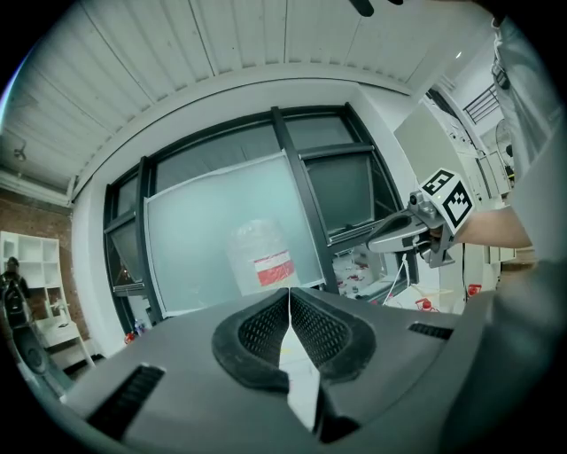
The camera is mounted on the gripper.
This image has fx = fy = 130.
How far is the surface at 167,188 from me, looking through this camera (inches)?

48.6 in

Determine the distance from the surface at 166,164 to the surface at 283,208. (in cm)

161.0 cm

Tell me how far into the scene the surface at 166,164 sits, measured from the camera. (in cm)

126.6 cm

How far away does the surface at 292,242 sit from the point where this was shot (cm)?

111.9 cm

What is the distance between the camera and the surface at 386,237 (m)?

0.189 m

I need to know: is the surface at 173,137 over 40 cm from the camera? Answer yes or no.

yes

